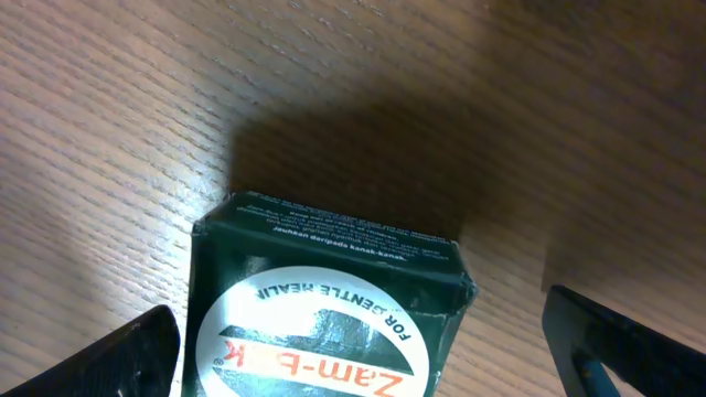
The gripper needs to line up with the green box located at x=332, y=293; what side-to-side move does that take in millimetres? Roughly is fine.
4 millimetres to the left or so.
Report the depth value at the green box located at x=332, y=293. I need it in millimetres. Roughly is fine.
Maybe 79 millimetres.
